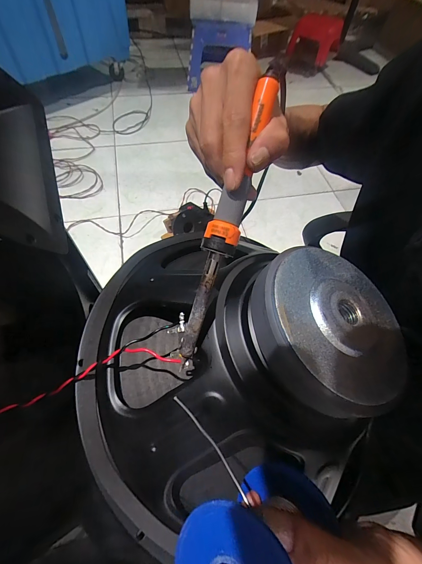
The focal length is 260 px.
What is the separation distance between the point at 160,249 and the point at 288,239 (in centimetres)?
64.3

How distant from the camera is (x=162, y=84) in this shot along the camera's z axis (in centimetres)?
136.0

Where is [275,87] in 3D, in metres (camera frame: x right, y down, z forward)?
(0.044, -0.133, 0.182)

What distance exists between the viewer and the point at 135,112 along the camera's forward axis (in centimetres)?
118.7

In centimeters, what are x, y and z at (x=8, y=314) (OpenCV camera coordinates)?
(-36.5, 5.9, 47.8)

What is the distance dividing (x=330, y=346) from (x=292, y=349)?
0.034 meters

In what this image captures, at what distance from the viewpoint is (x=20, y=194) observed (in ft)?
0.810

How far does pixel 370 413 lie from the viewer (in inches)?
7.04

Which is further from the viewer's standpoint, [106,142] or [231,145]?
[106,142]

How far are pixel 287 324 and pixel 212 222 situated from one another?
0.292 feet

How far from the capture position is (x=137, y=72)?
137.3cm

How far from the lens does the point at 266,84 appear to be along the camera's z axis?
0.181m

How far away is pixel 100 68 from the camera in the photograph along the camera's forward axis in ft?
4.175

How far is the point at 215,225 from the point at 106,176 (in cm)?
92.9

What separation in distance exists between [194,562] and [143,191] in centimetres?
95.5

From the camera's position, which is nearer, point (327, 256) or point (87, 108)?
point (327, 256)

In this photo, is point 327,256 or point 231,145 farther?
point 327,256

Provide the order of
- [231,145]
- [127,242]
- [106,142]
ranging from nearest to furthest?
[231,145] → [127,242] → [106,142]

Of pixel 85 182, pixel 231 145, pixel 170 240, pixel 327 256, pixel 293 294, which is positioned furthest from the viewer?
pixel 85 182

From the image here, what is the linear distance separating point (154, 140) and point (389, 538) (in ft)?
4.035

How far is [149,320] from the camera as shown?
27.7 cm

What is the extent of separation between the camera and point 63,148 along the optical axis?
98.6 centimetres

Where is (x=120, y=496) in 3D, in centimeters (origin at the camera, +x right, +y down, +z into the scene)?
(-7.3, 17.3, 21.3)
